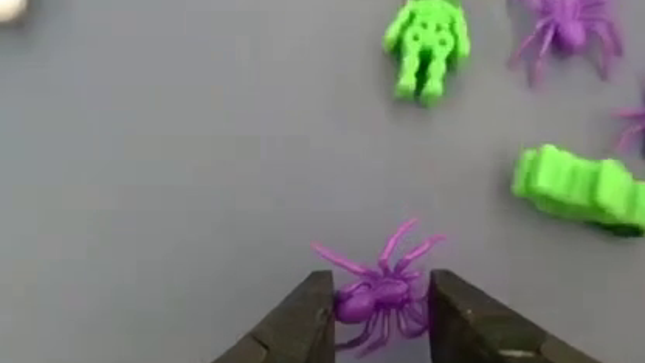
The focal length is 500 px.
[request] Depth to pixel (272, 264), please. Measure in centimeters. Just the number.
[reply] 11.9
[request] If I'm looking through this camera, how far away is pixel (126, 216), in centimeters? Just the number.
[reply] 12.2
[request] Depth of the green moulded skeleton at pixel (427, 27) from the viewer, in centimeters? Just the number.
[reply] 11.8
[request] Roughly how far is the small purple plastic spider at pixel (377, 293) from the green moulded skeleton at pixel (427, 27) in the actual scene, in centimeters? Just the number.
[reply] 6.2
